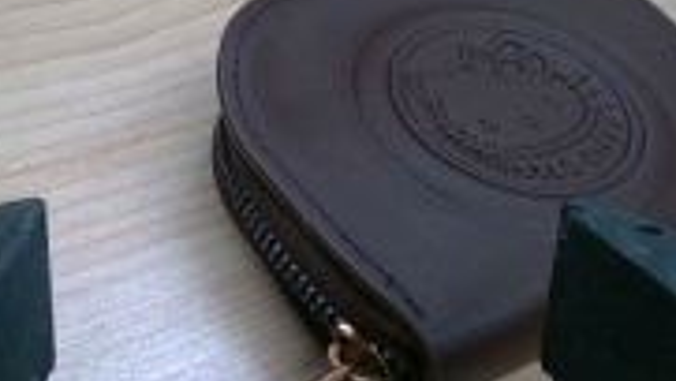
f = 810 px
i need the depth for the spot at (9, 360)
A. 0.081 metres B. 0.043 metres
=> A
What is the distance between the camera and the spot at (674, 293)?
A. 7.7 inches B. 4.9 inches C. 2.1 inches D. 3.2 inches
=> D
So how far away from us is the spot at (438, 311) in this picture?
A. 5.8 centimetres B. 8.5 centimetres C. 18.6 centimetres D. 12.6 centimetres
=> D
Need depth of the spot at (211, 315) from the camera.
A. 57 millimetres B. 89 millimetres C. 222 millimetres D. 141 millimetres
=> D
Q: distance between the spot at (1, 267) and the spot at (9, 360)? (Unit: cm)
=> 1.0 centimetres.
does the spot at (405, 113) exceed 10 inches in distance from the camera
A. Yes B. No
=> B
